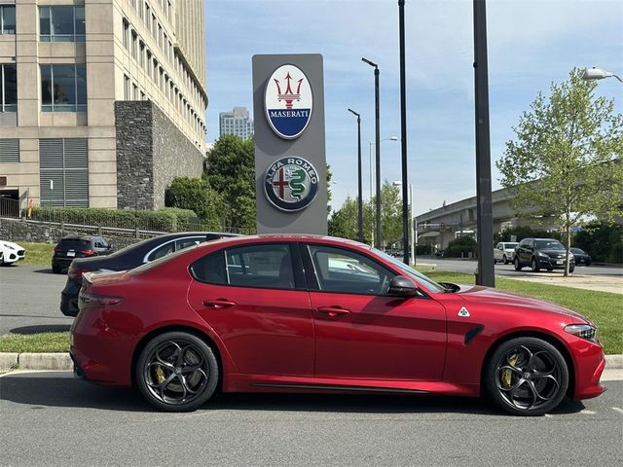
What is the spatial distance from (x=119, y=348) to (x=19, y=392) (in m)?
1.50

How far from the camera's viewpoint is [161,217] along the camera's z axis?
118 feet

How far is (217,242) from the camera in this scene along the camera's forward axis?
20.0 feet

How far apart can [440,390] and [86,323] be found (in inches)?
125

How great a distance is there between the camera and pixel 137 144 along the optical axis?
1448 inches

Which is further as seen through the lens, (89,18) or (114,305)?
(89,18)

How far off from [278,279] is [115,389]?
2.18m

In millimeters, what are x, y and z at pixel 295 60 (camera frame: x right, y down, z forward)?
(-259, -2788, 10602)

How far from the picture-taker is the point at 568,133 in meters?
26.7

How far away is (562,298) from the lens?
14.6 meters

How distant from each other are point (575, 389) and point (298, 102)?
21.5 ft

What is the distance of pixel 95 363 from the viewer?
5.78 meters

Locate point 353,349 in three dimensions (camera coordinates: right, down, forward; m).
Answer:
(0.36, 1.00, 5.63)

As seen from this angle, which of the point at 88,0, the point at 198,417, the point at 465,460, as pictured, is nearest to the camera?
the point at 465,460

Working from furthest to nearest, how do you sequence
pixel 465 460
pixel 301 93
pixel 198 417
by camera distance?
pixel 301 93
pixel 198 417
pixel 465 460

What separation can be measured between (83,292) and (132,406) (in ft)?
3.78

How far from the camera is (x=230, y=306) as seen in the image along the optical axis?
5.71m

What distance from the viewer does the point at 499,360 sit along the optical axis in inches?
221

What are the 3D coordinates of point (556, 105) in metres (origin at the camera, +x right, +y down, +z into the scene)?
(9.89, -5.17, 26.53)

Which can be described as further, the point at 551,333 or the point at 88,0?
the point at 88,0

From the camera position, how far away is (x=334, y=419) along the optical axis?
18.4ft

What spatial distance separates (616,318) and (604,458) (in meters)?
7.00

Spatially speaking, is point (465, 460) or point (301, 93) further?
point (301, 93)
